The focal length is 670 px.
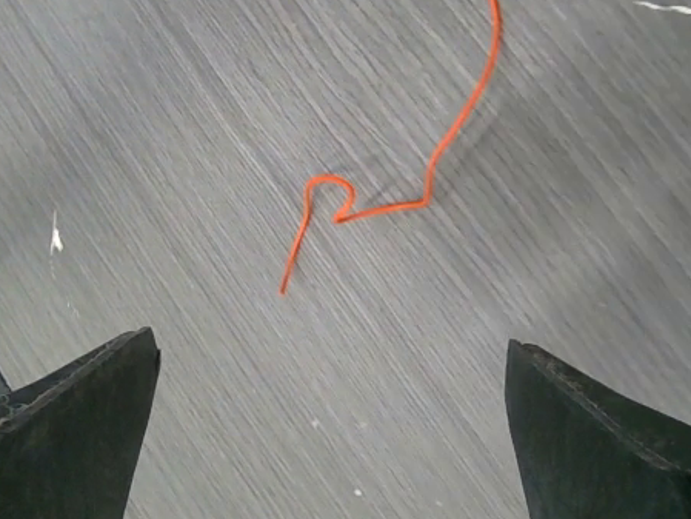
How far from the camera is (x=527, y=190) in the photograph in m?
0.227

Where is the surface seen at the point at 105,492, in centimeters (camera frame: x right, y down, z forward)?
(-4.3, 4.2, 11.9)

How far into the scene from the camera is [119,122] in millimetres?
307

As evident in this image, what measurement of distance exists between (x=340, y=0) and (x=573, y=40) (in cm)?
8.5

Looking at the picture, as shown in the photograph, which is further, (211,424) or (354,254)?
(211,424)

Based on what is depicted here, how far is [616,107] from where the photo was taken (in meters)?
0.210

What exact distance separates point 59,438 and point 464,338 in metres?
0.172

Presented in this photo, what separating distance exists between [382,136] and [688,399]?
138 millimetres

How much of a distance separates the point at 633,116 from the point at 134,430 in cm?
17.1

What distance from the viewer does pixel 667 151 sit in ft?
0.675

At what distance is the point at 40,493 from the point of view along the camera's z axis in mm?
94

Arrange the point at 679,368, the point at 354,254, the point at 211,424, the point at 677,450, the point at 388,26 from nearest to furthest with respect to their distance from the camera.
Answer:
the point at 677,450 < the point at 679,368 < the point at 388,26 < the point at 354,254 < the point at 211,424

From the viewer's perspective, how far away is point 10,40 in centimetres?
33.0

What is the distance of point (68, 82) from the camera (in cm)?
31.6

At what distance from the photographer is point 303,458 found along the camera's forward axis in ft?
0.961

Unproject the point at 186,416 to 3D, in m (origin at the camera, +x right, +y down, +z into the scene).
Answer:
(-0.077, 0.077, 0.322)

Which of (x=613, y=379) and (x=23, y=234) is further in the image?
(x=23, y=234)

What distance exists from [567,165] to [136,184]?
0.629ft

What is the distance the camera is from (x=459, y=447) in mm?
257

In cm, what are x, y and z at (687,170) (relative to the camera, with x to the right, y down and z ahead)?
(10.4, -2.7, 20.4)

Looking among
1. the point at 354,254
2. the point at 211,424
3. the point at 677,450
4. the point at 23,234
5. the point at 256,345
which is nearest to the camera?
the point at 677,450

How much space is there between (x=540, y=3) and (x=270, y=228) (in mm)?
133
